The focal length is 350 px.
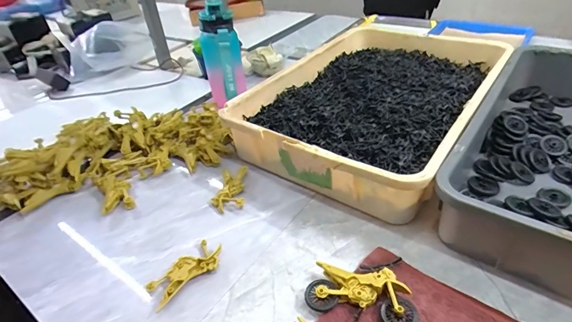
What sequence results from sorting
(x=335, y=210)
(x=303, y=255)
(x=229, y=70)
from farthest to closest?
(x=229, y=70)
(x=335, y=210)
(x=303, y=255)

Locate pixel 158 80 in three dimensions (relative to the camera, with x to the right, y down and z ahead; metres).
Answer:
(-0.344, -0.217, 0.940)

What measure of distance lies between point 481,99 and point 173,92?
0.72 metres

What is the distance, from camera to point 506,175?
0.53 meters

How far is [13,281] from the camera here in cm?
46.4

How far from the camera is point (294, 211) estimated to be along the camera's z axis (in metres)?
0.52

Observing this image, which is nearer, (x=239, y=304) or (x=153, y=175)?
(x=239, y=304)

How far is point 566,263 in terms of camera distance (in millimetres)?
354

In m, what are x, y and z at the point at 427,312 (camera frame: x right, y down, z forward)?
(0.152, 0.163, 0.376)

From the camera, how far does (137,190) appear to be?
59.0cm

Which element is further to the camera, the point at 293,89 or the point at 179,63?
the point at 179,63

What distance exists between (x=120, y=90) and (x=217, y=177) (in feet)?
1.66

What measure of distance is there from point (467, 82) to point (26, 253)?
2.644 feet

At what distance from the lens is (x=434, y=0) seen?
4.781 ft

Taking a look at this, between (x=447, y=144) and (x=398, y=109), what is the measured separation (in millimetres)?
164

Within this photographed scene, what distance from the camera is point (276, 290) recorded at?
41.8 cm

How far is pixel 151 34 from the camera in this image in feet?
3.70

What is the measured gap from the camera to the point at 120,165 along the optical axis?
2.030ft

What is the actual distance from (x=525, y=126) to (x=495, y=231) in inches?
11.52

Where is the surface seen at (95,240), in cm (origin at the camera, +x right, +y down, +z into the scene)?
(-27.9, 11.6, 51.1)

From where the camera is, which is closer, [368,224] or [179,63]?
[368,224]

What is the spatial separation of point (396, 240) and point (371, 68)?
38.9 cm

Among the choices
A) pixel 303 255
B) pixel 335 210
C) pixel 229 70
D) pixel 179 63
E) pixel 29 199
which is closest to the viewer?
pixel 303 255
